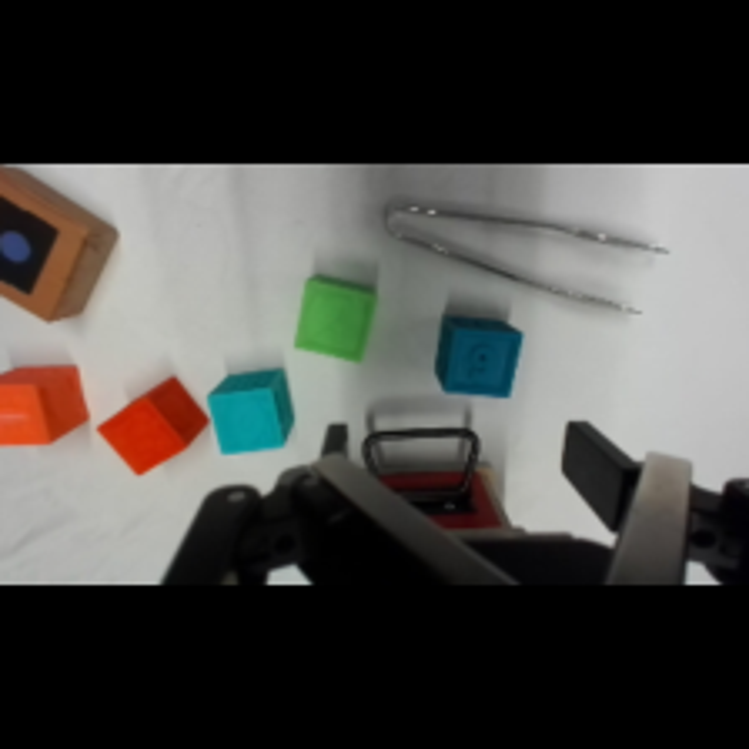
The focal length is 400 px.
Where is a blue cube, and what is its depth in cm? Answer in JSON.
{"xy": [479, 356], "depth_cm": 32.6}
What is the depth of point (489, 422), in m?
0.40
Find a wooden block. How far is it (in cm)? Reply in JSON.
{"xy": [41, 249], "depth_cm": 31.0}
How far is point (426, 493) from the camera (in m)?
0.35
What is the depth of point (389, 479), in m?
0.39
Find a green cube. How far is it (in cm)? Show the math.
Position in the image: (336, 315)
Edge pixels: (327, 352), (342, 284)
Span in pixels = √((342 - 327)² + (352 - 284)²) = 70 px
Actual span ≈ 5.5 cm
Distance = focal length × actual span / span in pixels = 400 × 5.5 / 70 = 31.4 cm
